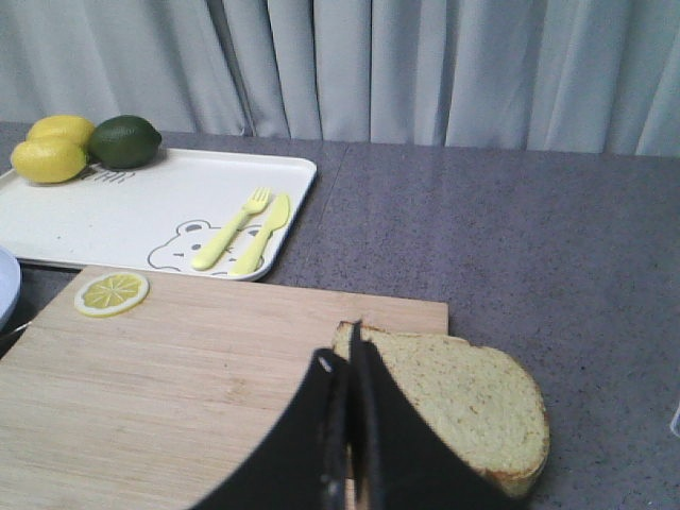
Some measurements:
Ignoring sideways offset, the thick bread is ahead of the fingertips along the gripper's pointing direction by seven inches.
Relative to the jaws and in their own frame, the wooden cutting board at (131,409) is six inches left, six inches down and eight inches forward.
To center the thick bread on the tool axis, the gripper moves three inches right and six inches down.
